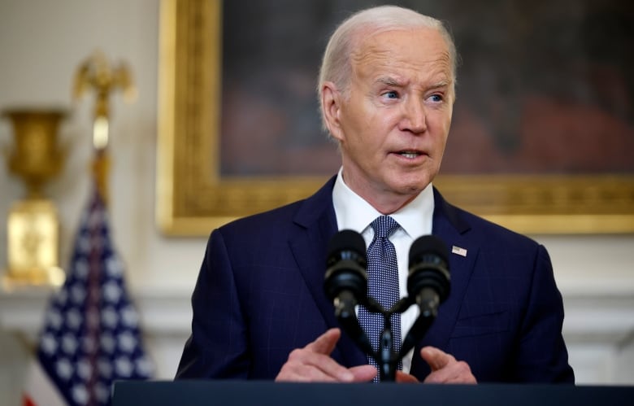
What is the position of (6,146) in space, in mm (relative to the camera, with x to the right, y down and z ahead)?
(-1799, -329, 12039)

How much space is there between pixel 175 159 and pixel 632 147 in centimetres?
257

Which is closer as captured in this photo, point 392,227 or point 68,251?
point 392,227

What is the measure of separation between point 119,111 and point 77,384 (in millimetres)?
1770

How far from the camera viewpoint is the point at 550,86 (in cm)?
1167

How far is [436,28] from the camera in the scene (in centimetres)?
552

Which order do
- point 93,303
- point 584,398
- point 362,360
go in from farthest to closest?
1. point 93,303
2. point 362,360
3. point 584,398

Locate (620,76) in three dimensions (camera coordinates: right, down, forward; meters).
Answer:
(1.69, -0.71, 11.60)

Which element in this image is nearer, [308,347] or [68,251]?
[308,347]

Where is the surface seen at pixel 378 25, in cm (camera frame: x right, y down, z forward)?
(16, -47, 551)

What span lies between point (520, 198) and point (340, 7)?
4.86 ft

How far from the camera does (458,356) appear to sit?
17.1ft

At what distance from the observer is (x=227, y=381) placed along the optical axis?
3.64m

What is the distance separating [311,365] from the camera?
4441 millimetres

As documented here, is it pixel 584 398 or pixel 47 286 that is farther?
pixel 47 286

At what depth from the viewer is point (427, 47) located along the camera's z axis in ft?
17.6

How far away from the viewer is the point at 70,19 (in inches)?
477

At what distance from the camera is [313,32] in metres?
11.8

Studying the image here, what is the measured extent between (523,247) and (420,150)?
561 mm

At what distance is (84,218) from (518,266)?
5891 millimetres

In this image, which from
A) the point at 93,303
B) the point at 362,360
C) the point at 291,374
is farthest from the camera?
the point at 93,303

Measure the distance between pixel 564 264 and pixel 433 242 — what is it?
7.81 meters

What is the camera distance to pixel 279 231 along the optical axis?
571cm
